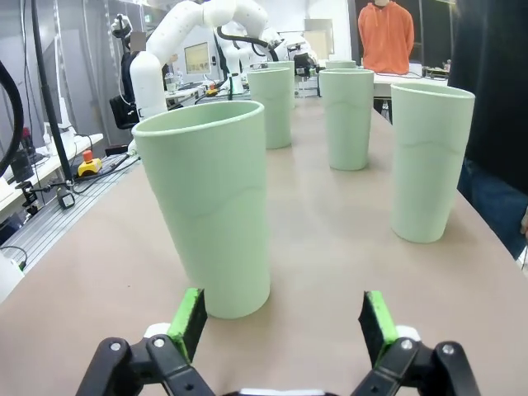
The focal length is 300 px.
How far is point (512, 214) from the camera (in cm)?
47.8
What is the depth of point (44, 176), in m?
0.859
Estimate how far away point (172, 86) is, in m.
2.479
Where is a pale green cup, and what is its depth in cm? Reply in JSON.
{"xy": [202, 152], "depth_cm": 16.0}
